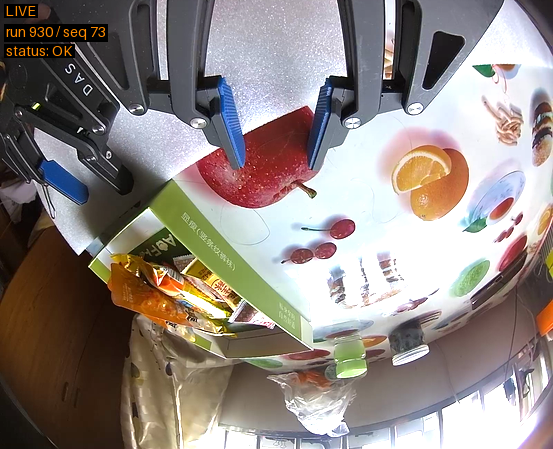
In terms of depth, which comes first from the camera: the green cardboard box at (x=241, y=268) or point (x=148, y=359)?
green cardboard box at (x=241, y=268)
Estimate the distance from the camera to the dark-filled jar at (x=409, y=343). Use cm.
26.0
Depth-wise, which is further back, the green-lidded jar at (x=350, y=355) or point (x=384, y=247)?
green-lidded jar at (x=350, y=355)
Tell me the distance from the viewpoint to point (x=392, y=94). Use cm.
6.3
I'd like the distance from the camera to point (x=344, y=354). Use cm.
27.5
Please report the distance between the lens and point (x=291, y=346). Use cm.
24.2
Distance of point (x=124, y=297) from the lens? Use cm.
13.3
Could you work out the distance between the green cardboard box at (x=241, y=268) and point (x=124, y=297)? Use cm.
10.7
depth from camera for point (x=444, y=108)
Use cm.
9.7
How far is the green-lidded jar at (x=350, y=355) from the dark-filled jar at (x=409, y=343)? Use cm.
10.8
